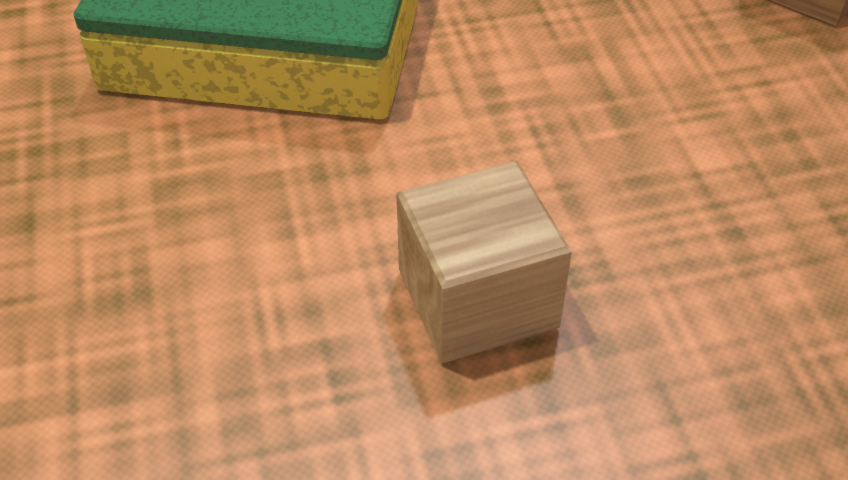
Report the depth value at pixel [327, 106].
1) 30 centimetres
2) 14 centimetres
1) 30 centimetres

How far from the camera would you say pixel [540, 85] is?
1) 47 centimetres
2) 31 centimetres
2) 31 centimetres

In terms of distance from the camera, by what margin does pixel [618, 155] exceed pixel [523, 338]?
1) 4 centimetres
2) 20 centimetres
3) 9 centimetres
1) 4 centimetres

